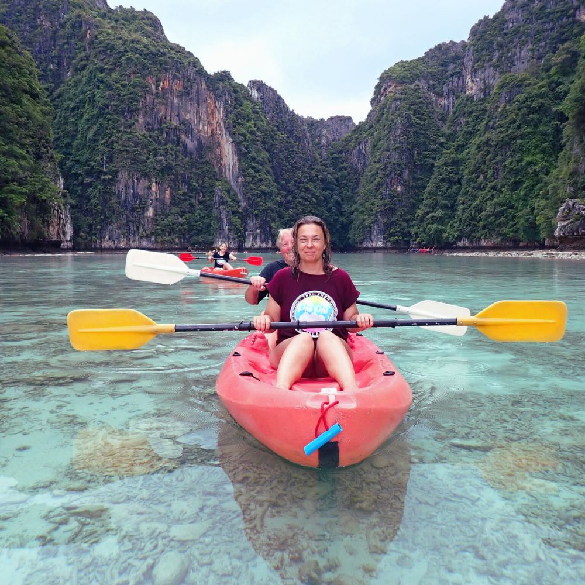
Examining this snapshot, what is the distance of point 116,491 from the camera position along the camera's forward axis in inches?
74.0

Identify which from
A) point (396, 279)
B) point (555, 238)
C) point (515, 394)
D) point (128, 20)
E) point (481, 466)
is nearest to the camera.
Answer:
point (481, 466)

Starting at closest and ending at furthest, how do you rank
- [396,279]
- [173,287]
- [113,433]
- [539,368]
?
[113,433] → [539,368] → [173,287] → [396,279]

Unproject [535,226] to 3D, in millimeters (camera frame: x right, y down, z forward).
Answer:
(21869, -5974, 40938)

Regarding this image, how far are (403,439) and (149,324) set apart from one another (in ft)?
5.91

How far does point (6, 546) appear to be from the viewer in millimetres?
1550

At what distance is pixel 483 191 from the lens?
5466 centimetres

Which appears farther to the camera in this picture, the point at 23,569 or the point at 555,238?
the point at 555,238

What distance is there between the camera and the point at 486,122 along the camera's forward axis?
60.4 metres

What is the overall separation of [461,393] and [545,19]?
70315mm

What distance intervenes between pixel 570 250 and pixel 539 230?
31.4ft

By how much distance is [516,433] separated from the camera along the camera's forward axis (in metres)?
2.46

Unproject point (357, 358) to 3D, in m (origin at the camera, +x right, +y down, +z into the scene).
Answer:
(0.43, 0.43, 2.98)

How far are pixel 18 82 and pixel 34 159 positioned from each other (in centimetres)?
544

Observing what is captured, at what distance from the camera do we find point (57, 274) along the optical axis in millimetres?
14836

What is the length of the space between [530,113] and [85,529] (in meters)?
57.3

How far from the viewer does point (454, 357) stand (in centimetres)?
423

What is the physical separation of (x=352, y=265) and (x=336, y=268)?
23.6m

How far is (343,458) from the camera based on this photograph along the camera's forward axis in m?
1.86

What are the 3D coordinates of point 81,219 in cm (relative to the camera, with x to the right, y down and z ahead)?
(-2733, -941, 5881)

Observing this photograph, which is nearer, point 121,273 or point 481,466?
point 481,466

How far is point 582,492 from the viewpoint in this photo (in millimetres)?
1861

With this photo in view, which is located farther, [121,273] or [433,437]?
[121,273]
